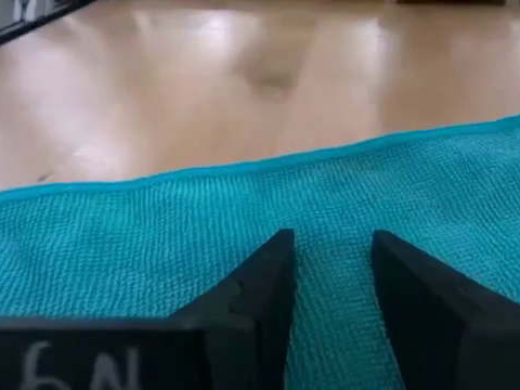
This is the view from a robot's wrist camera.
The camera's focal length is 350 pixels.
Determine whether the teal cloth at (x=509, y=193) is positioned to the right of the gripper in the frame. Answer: Yes.
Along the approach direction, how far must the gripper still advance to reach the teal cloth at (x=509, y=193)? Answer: Around 1.9 cm.
